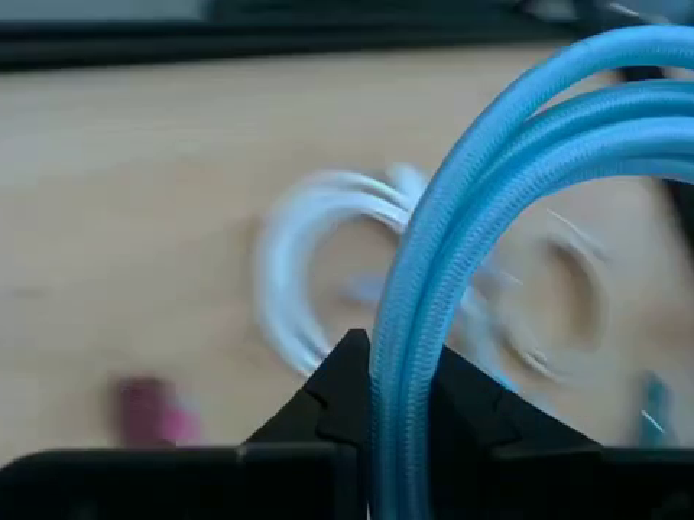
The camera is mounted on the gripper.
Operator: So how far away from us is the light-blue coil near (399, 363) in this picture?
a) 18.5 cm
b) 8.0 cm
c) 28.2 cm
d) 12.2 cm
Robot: b
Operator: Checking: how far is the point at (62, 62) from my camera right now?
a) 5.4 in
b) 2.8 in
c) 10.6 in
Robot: c
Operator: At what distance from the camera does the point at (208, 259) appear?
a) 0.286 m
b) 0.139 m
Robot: a
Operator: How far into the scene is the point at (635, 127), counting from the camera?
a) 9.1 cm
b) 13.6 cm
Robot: a
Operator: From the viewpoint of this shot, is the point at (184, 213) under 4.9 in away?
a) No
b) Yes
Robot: a
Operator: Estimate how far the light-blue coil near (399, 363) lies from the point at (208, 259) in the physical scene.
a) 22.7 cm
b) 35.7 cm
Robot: a
